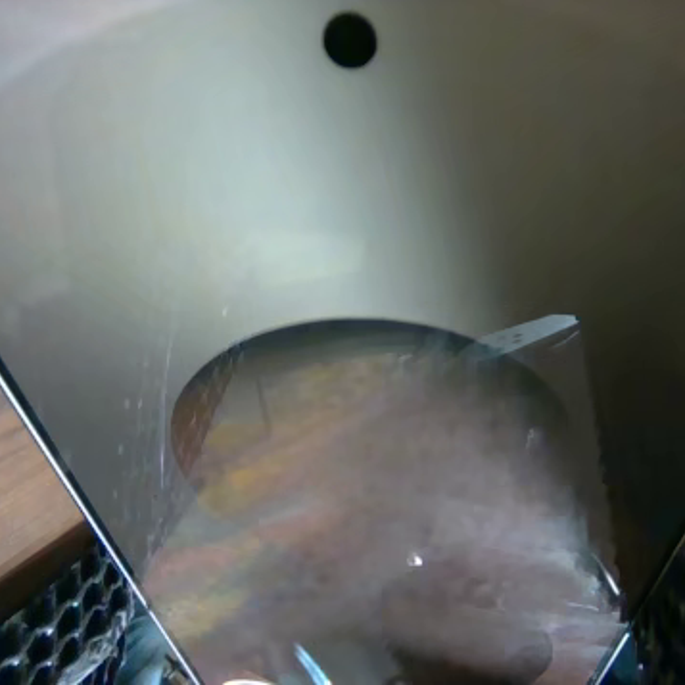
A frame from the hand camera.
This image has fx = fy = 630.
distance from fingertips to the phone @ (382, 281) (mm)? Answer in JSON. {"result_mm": 48}
